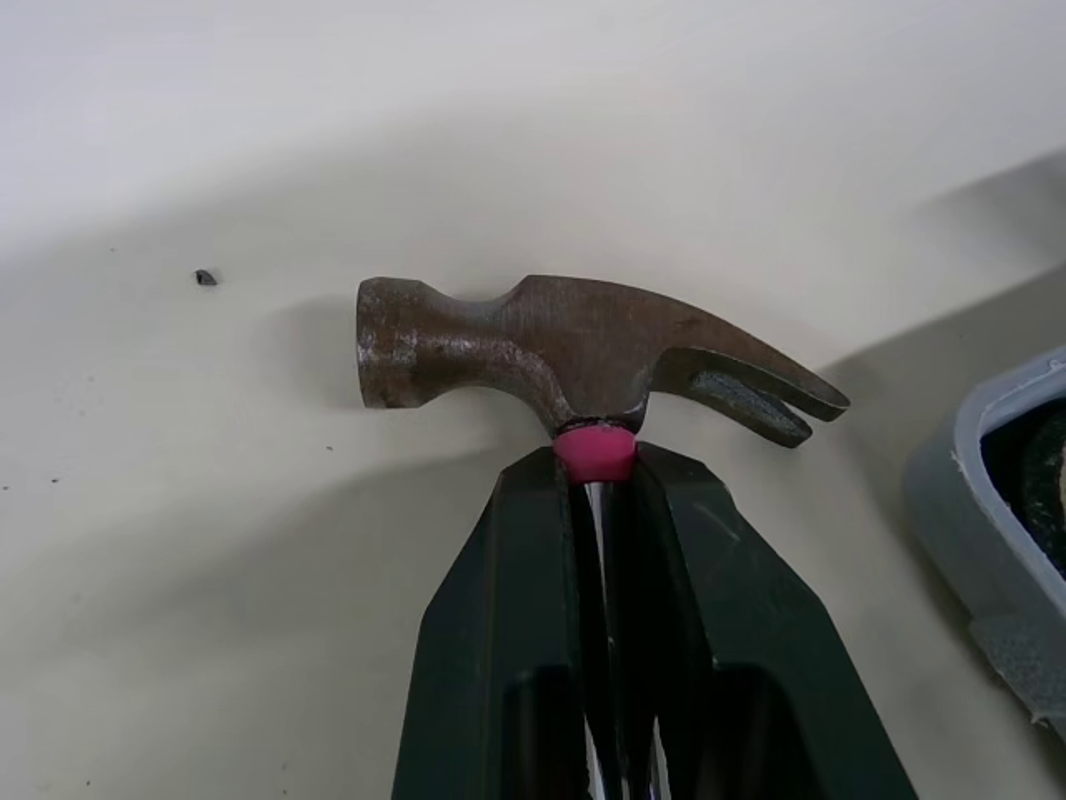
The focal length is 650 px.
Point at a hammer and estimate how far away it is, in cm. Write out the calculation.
Location: (568, 340)
Opposite edges: (359, 365), (842, 396)
Apparent size = √((842 − 359)² + (396 − 365)²) = 484 px
Real size ≈ 7.8 cm
Depth = focal length × real size ÷ apparent size = 650 × 7.8 ÷ 484 = 10.5 cm
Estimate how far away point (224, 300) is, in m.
0.124
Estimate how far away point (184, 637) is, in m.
0.095
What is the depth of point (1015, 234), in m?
0.137
